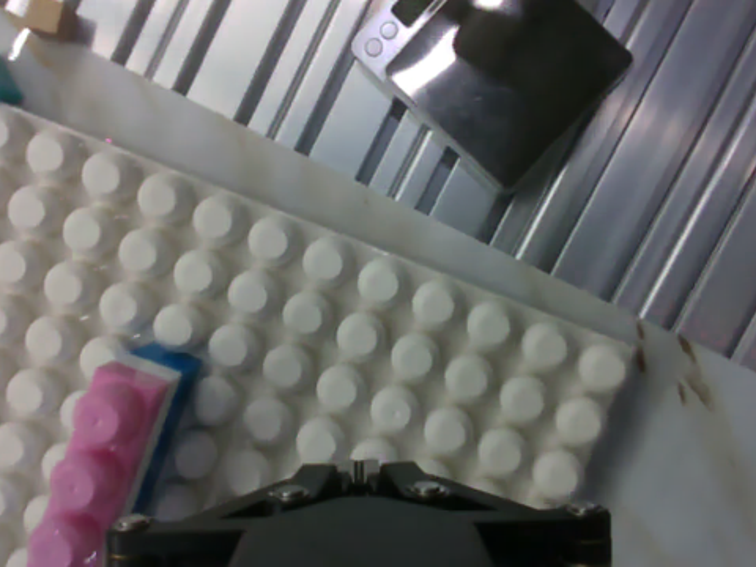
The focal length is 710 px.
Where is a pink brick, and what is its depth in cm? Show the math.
Position in the image: (120, 403)
Opposite edges: (62, 460), (132, 486)
Apparent size = √((132 - 62)² + (486 - 460)²) = 75 px
Actual size ≈ 3.5 cm
Distance from the camera = focal length × actual size / apparent size = 710 × 3.5 / 75 = 33.1 cm
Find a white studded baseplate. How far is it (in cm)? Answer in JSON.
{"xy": [378, 363], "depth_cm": 38.6}
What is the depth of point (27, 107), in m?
0.419
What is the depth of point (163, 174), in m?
0.382
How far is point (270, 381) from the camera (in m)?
0.385
